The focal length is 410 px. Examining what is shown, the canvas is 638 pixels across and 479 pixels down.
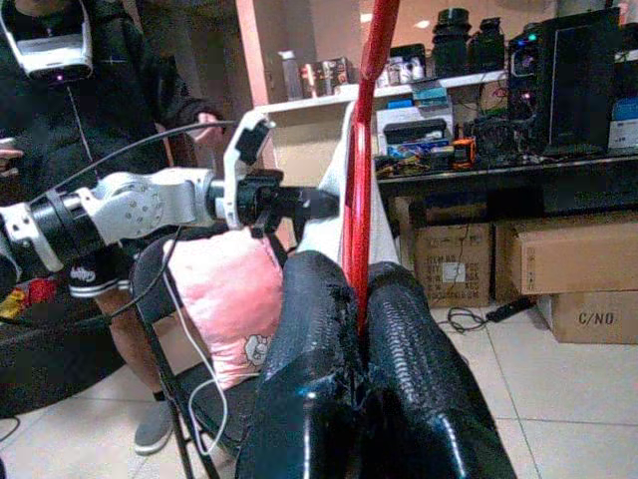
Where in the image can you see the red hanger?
(363,135)

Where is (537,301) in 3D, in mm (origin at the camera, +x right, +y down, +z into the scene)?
(765, 229, 1389)

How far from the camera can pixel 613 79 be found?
3.547 ft

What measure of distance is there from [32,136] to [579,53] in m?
1.373

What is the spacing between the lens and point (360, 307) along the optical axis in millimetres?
80

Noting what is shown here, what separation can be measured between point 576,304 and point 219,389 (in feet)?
3.429

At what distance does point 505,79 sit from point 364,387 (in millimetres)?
1560

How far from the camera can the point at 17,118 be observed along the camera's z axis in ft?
2.898

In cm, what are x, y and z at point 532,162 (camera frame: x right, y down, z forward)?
(64.8, -22.0, 120.4)

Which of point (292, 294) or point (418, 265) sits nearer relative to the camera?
point (292, 294)

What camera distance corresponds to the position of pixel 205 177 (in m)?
0.433

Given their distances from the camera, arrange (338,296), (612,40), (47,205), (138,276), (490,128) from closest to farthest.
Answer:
(338,296) → (47,205) → (138,276) → (612,40) → (490,128)

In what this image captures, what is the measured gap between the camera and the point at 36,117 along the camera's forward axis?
2.928 ft

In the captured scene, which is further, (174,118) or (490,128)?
(490,128)

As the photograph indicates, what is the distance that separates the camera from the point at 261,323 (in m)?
0.916

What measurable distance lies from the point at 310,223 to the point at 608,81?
44.18 inches

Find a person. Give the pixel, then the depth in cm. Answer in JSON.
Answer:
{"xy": [91, 81], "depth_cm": 91.1}

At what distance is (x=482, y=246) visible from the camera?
4.859 feet

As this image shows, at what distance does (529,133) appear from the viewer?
1248mm
